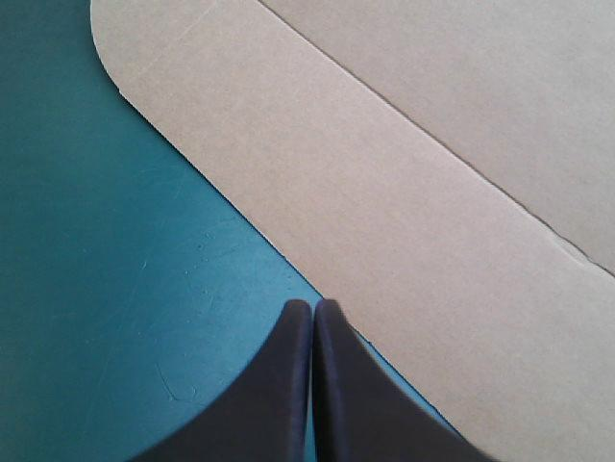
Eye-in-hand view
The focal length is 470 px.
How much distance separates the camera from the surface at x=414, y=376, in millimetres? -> 219 mm or so.
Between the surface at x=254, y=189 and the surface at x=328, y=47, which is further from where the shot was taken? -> The surface at x=328, y=47 is farther.
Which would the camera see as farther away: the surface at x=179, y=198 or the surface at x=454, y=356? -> It would be the surface at x=179, y=198.
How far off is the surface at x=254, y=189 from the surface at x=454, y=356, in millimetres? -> That's roughly 132 mm.
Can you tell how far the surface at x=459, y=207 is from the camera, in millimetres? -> Approximately 256 mm.
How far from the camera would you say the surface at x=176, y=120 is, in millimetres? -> 277 mm, roughly.
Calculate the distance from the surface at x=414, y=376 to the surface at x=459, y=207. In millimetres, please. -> Approximately 92 mm.
